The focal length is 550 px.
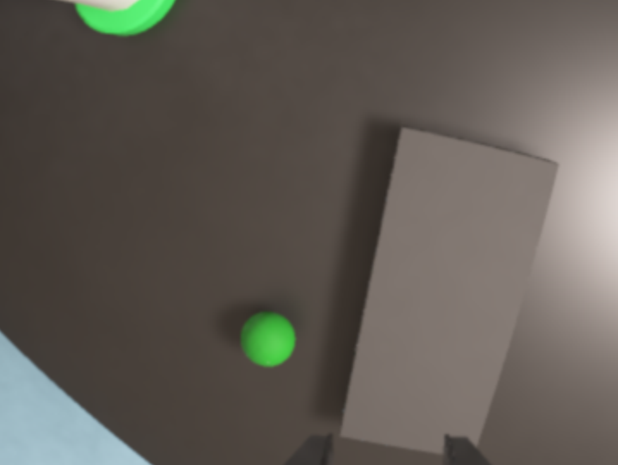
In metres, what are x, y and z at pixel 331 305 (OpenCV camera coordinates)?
(0.018, 0.058, 0.438)

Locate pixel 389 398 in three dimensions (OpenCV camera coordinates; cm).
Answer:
(6.2, 12.9, 41.2)

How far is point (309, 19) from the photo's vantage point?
0.392 m

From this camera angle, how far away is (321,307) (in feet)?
1.441

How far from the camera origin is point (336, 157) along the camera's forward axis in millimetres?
411

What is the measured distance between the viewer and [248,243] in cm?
43.7

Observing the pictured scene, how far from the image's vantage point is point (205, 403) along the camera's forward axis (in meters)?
0.478

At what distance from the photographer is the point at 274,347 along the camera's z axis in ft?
1.342

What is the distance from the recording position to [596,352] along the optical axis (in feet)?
1.344

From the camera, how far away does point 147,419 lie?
1.618 feet

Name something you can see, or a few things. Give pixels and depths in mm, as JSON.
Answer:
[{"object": "box", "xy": [444, 288], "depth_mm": 386}, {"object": "ball", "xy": [267, 338], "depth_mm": 408}]
